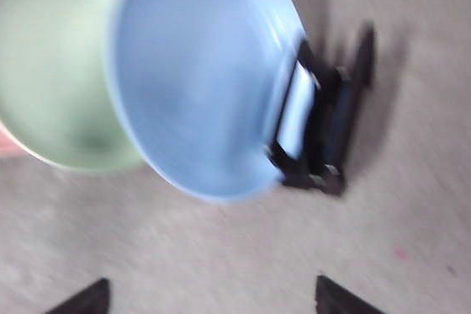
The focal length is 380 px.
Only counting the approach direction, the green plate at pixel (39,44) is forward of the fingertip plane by 25.5cm.
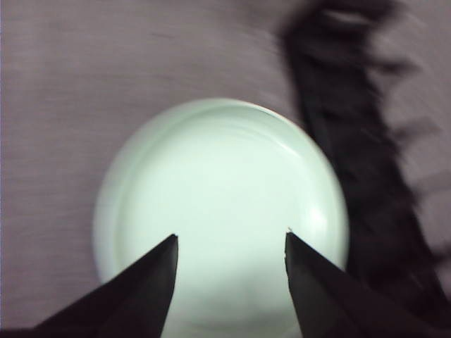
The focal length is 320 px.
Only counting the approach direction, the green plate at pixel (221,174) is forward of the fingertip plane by 16.1cm.
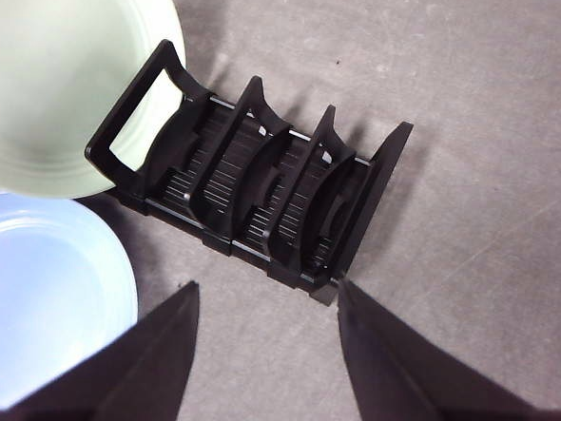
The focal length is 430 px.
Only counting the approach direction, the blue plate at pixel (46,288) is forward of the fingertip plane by 16.9cm.
